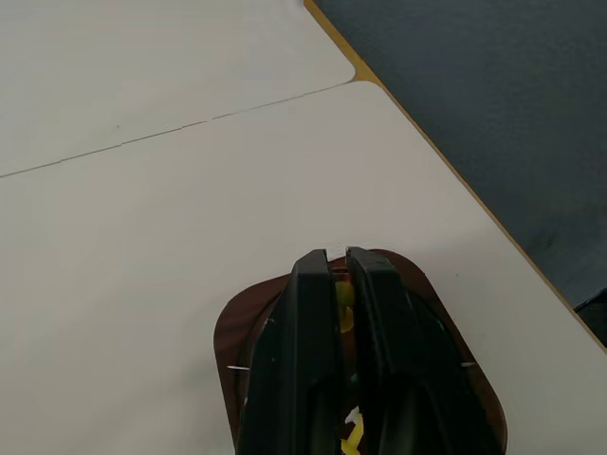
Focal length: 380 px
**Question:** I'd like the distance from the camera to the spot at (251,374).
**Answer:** 0.063 meters

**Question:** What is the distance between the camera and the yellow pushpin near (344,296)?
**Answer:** 0.084 meters

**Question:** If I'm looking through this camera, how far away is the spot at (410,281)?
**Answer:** 0.166 meters

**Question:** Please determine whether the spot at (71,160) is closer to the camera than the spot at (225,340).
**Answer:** no

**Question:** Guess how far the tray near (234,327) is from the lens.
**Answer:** 0.153 meters

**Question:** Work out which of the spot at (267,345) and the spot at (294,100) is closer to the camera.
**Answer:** the spot at (267,345)

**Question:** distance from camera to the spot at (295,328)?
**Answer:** 0.063 meters

